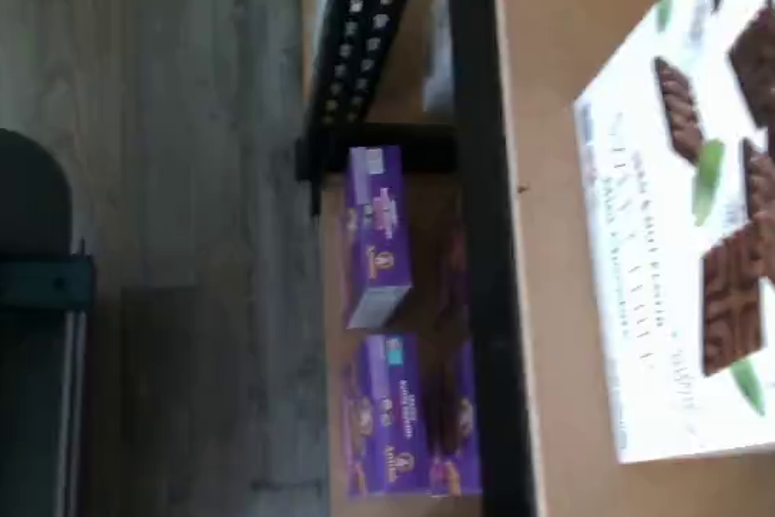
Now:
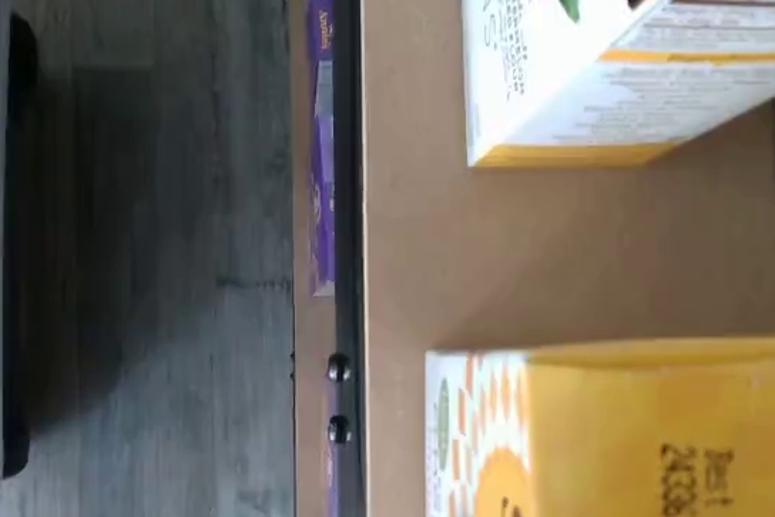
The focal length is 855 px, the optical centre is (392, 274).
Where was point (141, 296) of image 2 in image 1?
[180, 505]
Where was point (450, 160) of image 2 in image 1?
[606, 458]
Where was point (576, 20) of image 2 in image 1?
[761, 415]
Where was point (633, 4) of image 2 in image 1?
out of view
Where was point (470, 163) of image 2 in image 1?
[622, 460]
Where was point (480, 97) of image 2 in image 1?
[637, 418]
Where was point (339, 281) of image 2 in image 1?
out of view
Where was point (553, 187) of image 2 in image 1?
[686, 477]
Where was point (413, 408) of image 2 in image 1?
out of view
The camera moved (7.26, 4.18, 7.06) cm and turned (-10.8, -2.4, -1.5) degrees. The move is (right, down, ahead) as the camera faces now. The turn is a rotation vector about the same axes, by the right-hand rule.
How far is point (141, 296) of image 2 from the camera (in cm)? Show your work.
Match in image 1: (180, 505)
Lens distortion: small
With the camera's turn undone = (180, 505) rotated by (10.8, 2.4, 1.5) degrees = (220, 332)
Parallax in x = 220 - 141 = 79 px
Pixels from centre = 220 - 392 = -172 px
Depth = (focal length · move right - pixels from centre · move ahead) / parallax = (855 · 7.26 - (-172) · 7.06) / 79 = (6207.3 - (-1214.32)) / 79 = 7421.62 / 79 = 93.9 cm
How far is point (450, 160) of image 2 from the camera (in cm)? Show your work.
Match in image 1: (606, 458)
Lens distortion: small
With the camera's turn undone = (606, 458) rotated by (10.8, 2.4, 1.5) degrees = (636, 301)
Parallax in x = 636 - 450 = 186 px
Pixels from centre = 636 - 392 = 244 px
Depth = (focal length · move right - pixels from centre · move ahead) / parallax = (855 · 7.26 - 244 · 7.06) / 186 = (6207.3 - 1722.64) / 186 = 4484.66 / 186 = 24.1 cm
